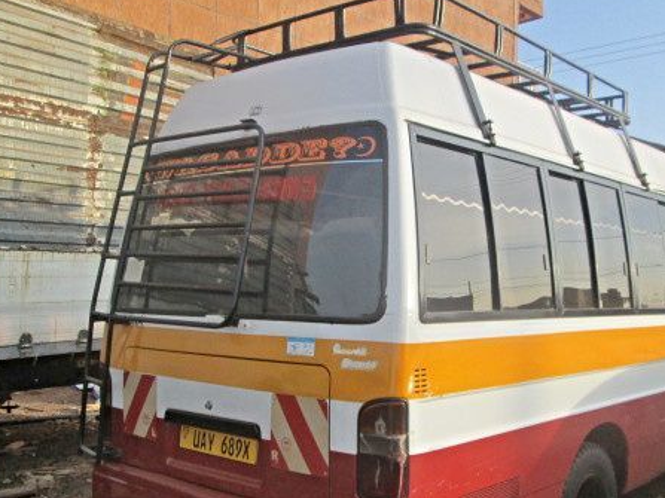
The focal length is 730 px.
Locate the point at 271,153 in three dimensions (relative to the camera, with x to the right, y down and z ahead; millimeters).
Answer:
(-289, -454, 3582)

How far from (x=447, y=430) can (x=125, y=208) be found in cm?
474

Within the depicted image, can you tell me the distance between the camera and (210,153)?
156 inches

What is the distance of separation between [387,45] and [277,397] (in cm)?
162

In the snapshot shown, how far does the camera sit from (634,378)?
4379 mm

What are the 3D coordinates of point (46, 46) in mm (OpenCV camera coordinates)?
(-2352, -1666, 6377)

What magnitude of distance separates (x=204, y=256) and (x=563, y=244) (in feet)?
6.29

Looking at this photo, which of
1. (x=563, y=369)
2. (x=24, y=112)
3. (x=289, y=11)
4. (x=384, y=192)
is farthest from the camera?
(x=289, y=11)

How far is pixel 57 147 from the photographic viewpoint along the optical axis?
641cm

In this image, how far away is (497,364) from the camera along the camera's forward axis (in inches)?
130

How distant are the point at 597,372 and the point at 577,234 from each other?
31.2 inches

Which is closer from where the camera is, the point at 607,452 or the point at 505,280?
the point at 505,280

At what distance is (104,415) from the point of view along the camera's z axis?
4033mm

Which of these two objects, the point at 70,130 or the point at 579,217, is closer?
the point at 579,217

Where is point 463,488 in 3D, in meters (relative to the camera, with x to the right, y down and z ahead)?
(0.56, 1.03, 3.06)

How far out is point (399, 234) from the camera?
117 inches

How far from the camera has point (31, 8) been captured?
6.26 meters

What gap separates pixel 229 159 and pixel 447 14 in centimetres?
1144

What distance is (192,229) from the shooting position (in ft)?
12.7

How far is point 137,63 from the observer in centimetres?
710

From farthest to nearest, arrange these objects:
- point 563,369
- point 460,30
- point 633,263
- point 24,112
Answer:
point 460,30, point 24,112, point 633,263, point 563,369

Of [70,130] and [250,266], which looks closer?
[250,266]

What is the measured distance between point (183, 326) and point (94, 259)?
3.12m
